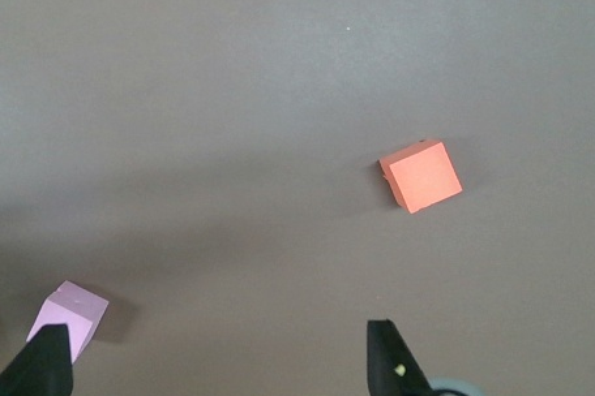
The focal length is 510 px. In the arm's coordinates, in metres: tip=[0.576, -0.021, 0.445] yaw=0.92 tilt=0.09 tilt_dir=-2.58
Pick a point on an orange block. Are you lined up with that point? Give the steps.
Orange block: at (420, 175)
Spot straight below the gripper: (271, 162)
Error right in the picture ≈ 0.162 m
Error up in the picture ≈ -0.008 m
Picture right, in the arm's axes = (cos(yaw), sin(yaw)) = (cos(0.92), sin(0.92)) = (0.606, 0.796)
Picture up, in the arm's axes = (-sin(yaw), cos(yaw)) = (-0.796, 0.606)
Move = error right × picture right + error up × picture up = 0.162 × (0.606, 0.796) + (-0.008) × (-0.796, 0.606) = (0.105, 0.124) m
Goal = tip + move = (0.576, -0.021) + (0.105, 0.124) = (0.681, 0.103) m
Distance to move = √(0.105² + 0.124²) = 0.162 m
Lined up (within 0.02 m)? 0.162 ≥ 0.02, so no
